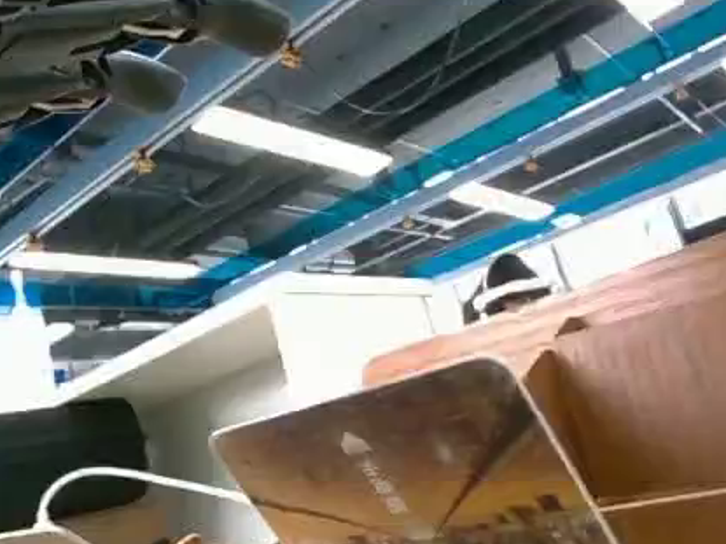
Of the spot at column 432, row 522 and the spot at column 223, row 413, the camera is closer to the spot at column 432, row 522.
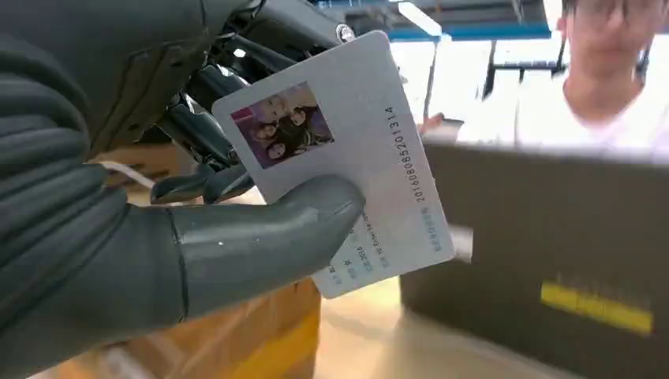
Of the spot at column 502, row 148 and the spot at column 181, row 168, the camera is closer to the spot at column 502, row 148.
